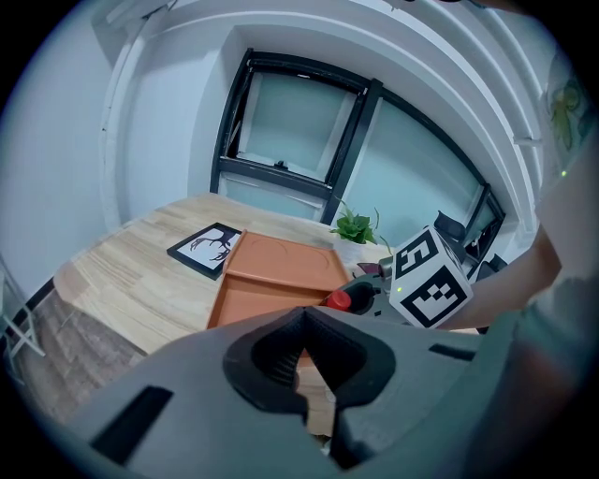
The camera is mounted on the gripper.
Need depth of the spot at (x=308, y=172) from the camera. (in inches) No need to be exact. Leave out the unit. 44
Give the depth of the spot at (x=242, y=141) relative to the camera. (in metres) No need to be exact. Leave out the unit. 0.97
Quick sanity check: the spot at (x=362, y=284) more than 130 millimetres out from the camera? yes
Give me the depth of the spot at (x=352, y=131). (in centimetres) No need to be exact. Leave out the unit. 79
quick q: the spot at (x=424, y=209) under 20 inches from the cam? no
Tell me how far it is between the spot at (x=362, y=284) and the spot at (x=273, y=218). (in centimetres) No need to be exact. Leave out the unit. 53
